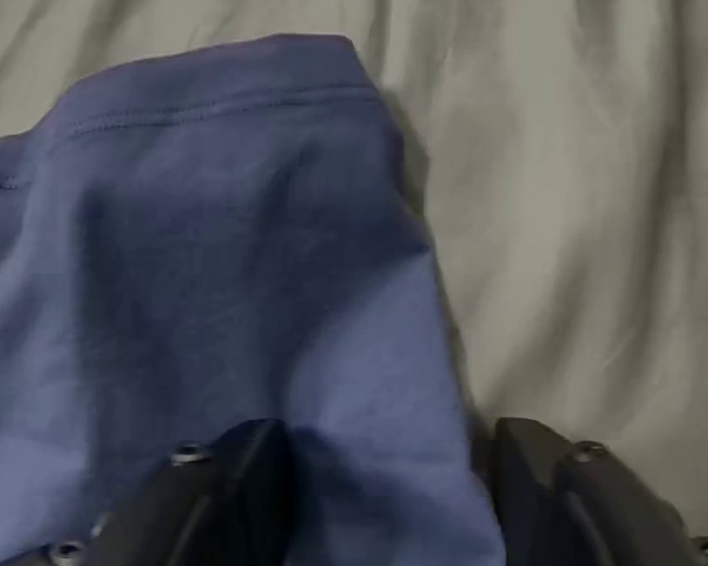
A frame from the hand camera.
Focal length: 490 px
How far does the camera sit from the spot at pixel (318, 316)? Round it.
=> Around 12 centimetres.
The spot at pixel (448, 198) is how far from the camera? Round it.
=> Around 12 centimetres.
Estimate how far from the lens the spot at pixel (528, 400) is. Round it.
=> Around 11 centimetres.
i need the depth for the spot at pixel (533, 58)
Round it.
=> Around 13 centimetres.
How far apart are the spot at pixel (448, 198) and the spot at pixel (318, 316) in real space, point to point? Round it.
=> Around 4 centimetres.
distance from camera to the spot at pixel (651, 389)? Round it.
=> Around 11 centimetres.
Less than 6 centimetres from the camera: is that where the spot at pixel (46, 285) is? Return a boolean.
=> False
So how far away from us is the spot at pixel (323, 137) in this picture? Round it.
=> Around 12 centimetres.
